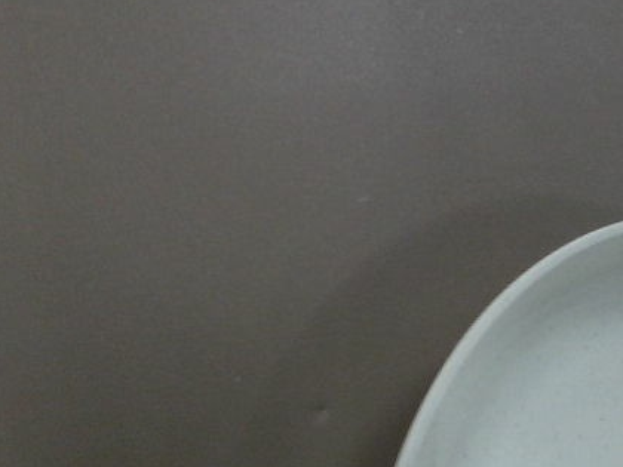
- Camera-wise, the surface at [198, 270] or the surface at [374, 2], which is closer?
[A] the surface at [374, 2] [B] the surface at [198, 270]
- B
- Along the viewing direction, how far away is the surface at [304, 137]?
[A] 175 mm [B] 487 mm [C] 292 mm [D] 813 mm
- A
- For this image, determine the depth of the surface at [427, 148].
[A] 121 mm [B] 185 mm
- B
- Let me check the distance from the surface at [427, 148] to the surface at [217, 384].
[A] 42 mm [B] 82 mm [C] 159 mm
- B
